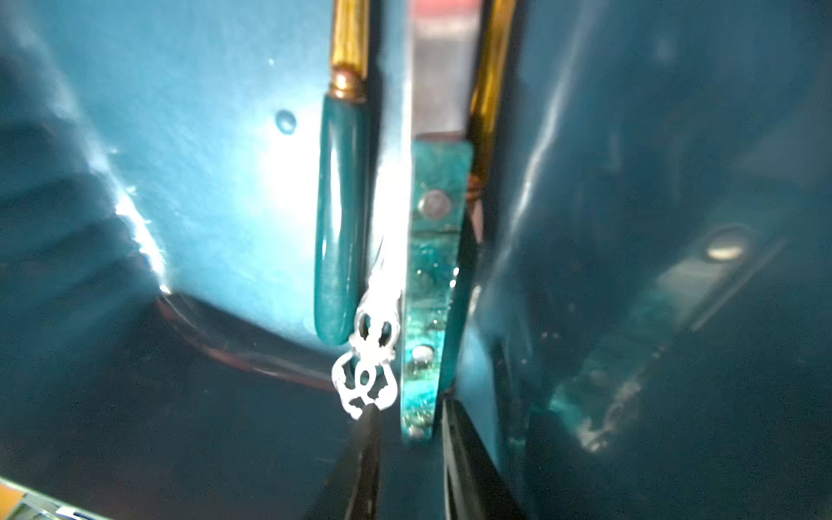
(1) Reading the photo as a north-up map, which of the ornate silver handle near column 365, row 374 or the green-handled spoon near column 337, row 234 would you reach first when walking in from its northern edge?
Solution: The green-handled spoon.
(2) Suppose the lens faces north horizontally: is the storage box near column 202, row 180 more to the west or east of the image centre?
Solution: West.
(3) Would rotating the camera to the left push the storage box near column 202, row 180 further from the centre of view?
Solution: No.
